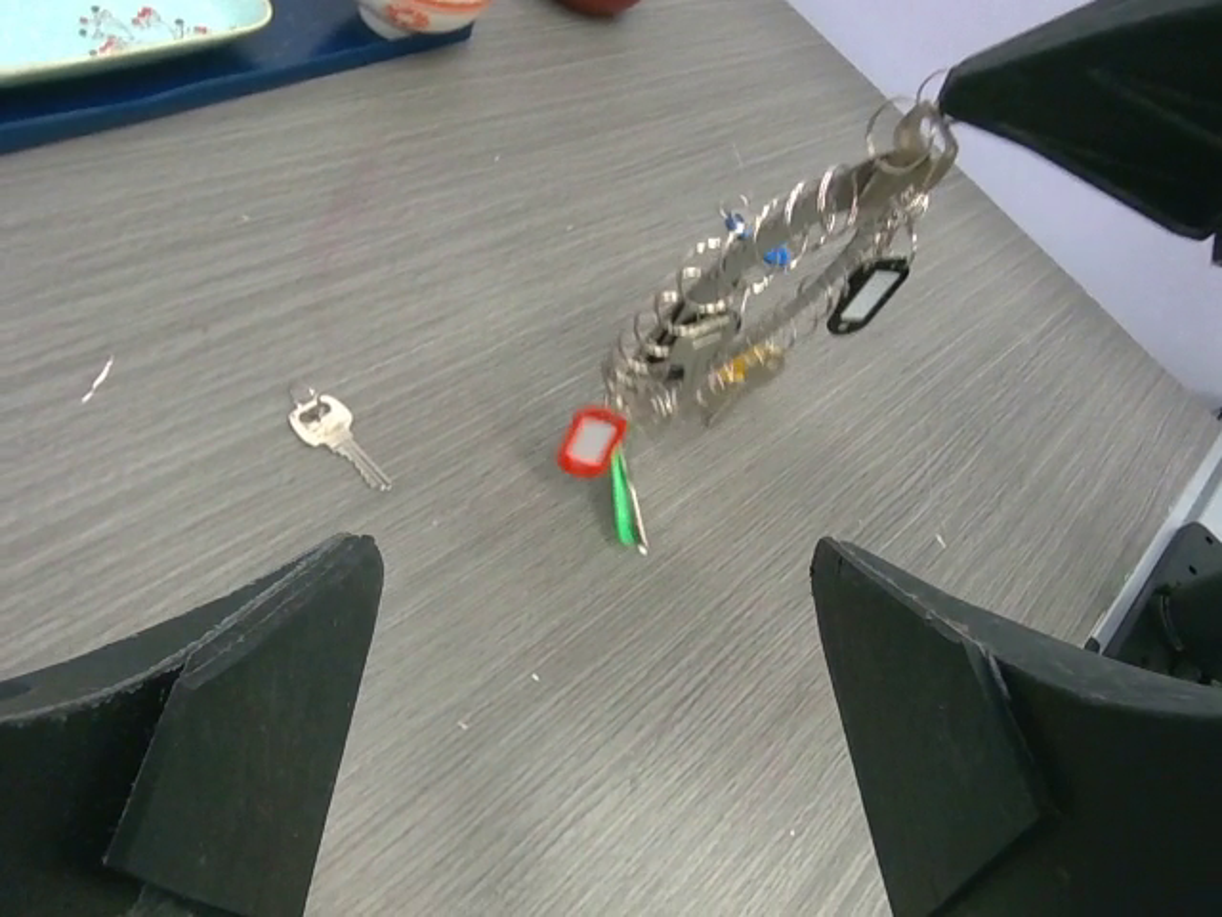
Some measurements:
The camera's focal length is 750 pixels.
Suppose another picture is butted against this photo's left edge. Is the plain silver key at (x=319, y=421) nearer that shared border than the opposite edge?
yes
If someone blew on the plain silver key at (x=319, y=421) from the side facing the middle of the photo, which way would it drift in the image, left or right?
left
